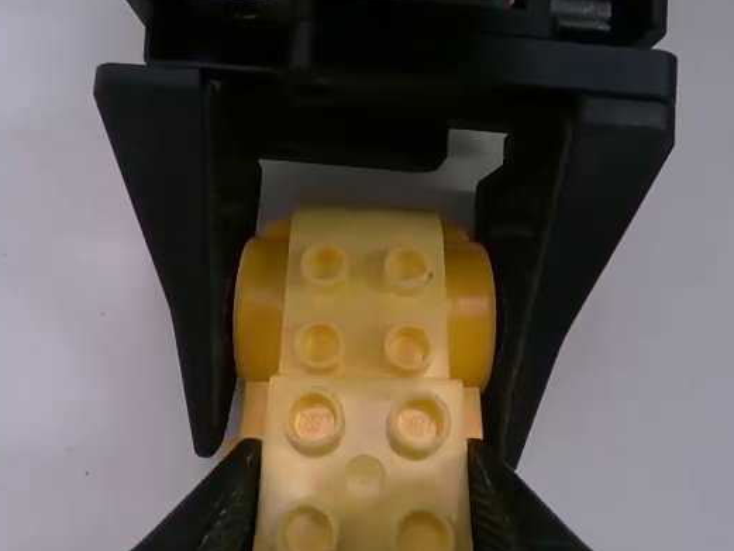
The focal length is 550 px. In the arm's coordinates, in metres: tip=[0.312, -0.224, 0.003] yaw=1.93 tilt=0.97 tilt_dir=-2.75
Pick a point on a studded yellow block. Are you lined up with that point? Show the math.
Studded yellow block: pixel (362, 505)
Going straight down, the gripper lands at: (360, 469)
Error right in the image ≈ 0.002 m
Error up in the image ≈ -0.007 m
Image right, in the arm's axes = (cos(yaw), sin(yaw)) = (cos(1.93), sin(1.93)) = (-0.352, 0.936)
Image up, in the arm's axes = (-sin(yaw), cos(yaw)) = (-0.936, -0.352)
Move = error right * image right + error up * image up = 0.002 * (-0.352, 0.936) + (-0.007) * (-0.936, -0.352) = (0.006, 0.004) m
New position = tip + move = (0.312, -0.224) + (0.006, 0.004) = (0.318, -0.220) m
Length of the move = sqrt(0.006^2 + 0.004^2) = 0.007 m
Lined up (within 0.02 m)? 0.007 < 0.02, so yes
